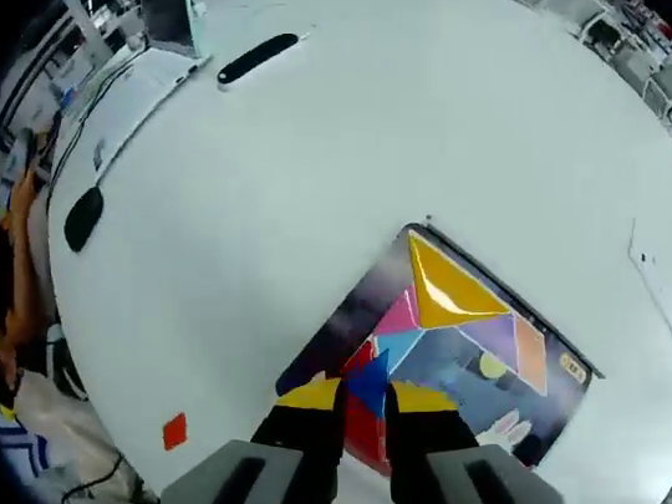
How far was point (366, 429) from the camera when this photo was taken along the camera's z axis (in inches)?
5.41

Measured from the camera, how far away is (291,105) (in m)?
0.238

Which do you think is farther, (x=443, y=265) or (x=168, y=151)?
(x=168, y=151)

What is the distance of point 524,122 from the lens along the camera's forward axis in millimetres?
206

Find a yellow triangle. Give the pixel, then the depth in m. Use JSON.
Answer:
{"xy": [449, 290], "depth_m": 0.155}

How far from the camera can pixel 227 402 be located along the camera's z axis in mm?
173

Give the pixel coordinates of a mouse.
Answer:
(84,218)

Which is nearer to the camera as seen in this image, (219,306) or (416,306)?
(416,306)

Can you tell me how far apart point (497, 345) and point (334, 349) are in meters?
0.107

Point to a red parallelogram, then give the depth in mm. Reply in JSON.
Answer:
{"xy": [176, 432], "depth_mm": 169}

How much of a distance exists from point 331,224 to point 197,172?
155 millimetres

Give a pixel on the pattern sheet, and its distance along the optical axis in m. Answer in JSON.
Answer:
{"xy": [453, 345], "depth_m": 0.144}

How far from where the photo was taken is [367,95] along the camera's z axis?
231mm

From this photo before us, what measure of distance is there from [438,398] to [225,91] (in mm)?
360

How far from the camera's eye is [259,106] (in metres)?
0.245

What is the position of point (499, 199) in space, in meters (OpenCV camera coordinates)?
(0.136, -0.045, 0.186)

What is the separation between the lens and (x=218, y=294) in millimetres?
196

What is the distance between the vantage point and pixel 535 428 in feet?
0.375

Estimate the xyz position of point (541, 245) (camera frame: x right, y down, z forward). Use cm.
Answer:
(17.2, -0.7, 17.1)

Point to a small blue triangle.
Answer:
(365, 382)

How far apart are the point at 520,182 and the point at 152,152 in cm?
41.2

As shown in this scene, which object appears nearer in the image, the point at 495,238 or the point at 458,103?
the point at 495,238

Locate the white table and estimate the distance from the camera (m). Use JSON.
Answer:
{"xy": [335, 158], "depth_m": 0.213}
